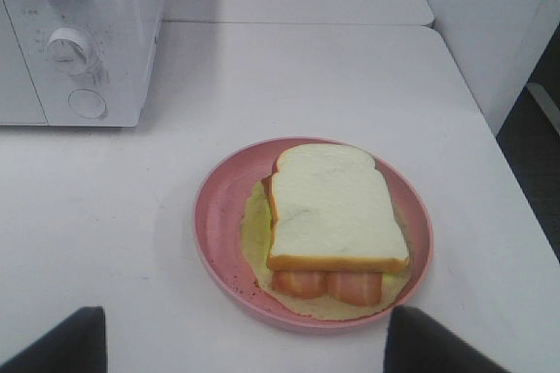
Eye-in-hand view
<question>Which of these is longer in real life, the round button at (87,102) or the sandwich?</question>
<answer>The sandwich.</answer>
<question>is the white dial too wide for a gripper opening of 70 mm?</question>
<answer>No.</answer>
<question>For reaching the pink plate at (225,190), does the white dial go up or down in the picture?</question>
<answer>Down.</answer>
